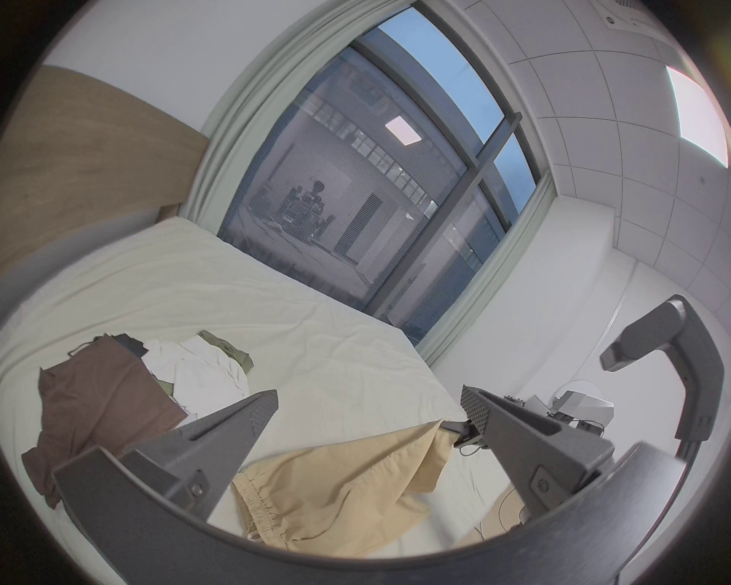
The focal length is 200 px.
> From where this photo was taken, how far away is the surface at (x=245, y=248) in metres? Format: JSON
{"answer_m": 1.23}
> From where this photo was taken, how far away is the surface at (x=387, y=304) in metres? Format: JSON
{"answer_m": 1.68}
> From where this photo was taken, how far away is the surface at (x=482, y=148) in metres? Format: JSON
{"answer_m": 1.39}
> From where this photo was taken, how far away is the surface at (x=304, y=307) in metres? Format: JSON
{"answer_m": 1.01}
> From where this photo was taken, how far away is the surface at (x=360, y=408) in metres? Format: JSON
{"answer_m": 0.65}
